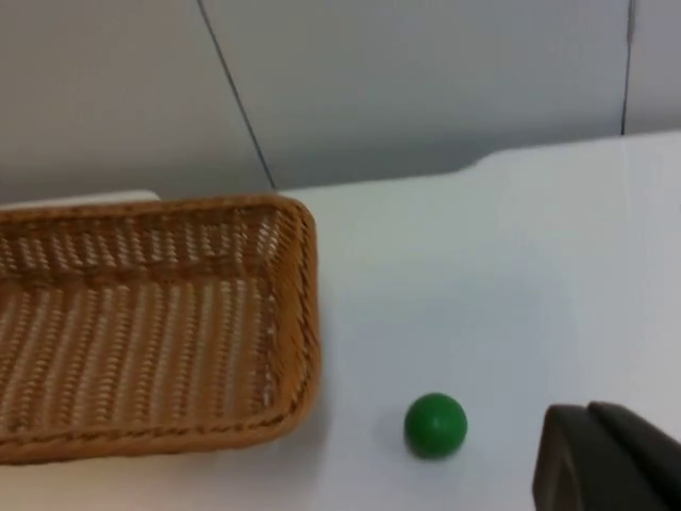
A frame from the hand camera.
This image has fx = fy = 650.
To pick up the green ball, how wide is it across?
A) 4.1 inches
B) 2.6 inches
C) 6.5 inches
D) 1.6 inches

D

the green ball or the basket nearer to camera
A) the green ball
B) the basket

A

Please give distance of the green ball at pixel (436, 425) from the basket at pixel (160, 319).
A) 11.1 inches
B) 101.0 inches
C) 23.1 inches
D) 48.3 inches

A

